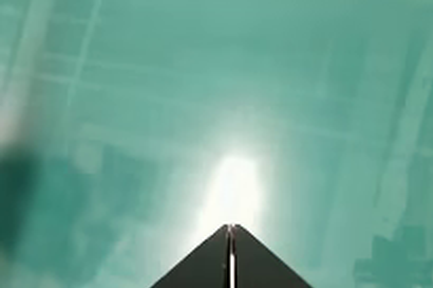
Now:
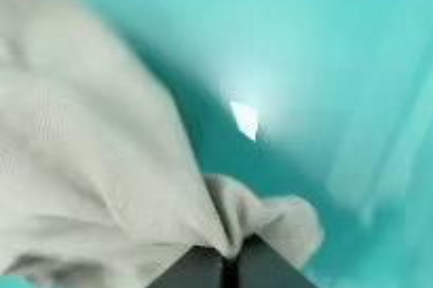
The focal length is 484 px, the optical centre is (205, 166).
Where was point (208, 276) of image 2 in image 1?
on the gripper
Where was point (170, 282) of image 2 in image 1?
on the gripper
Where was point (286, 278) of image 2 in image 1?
on the gripper
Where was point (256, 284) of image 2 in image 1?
on the gripper
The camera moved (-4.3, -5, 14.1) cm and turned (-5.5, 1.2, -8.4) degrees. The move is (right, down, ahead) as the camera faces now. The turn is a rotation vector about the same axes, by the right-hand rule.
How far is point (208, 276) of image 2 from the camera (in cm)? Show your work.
In image 1: it moves with the camera, so can't triangulate
Estimated depth ≈ 12.4 cm
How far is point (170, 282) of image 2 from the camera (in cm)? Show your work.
In image 1: it moves with the camera, so can't triangulate
Estimated depth ≈ 11.9 cm
